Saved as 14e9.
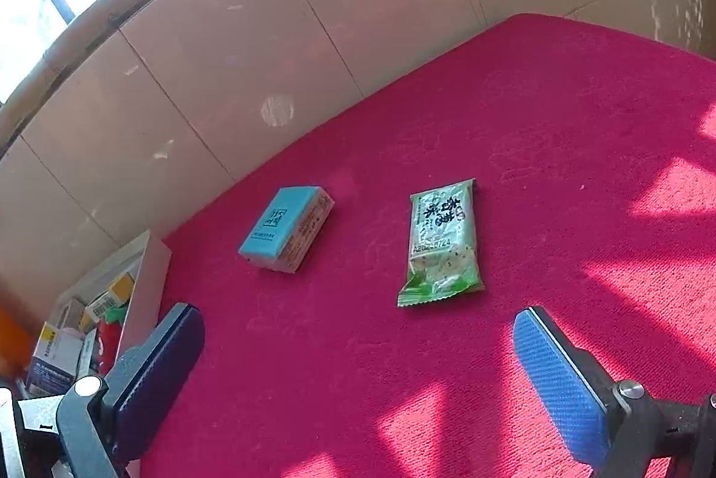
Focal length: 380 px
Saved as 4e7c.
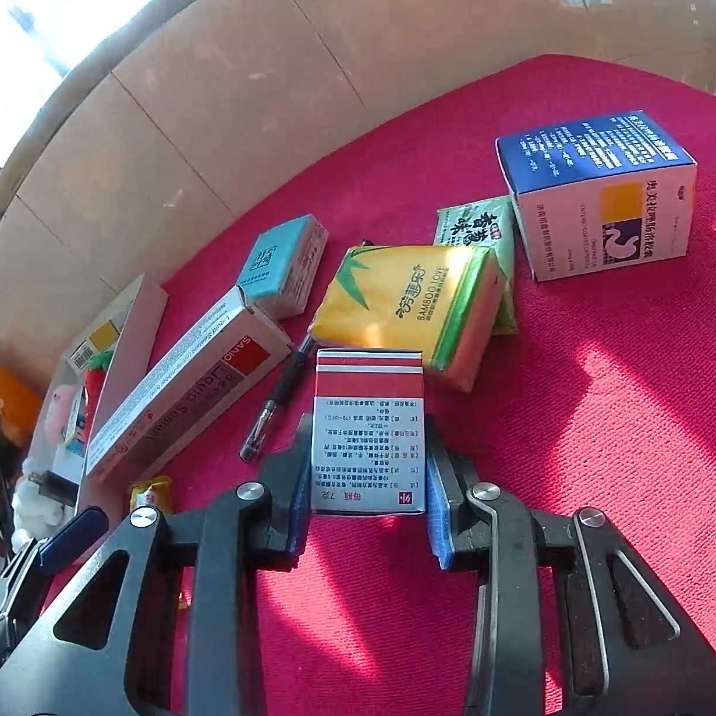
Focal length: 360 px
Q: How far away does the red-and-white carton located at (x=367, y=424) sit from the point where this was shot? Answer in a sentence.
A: The red-and-white carton located at (x=367, y=424) is at a depth of 9.8 centimeters.
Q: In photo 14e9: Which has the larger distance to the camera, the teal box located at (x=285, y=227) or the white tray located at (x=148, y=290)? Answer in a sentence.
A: Comparing the white tray located at (x=148, y=290) and the teal box located at (x=285, y=227), the more distant object is the white tray.
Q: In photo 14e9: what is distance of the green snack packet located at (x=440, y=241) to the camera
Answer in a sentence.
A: Along the camera's viewing axis, the green snack packet located at (x=440, y=241) is 22.5 centimeters out.
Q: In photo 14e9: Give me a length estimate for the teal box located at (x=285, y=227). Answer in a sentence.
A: The real-world length of the teal box located at (x=285, y=227) comes to approximately 7.7 centimeters.
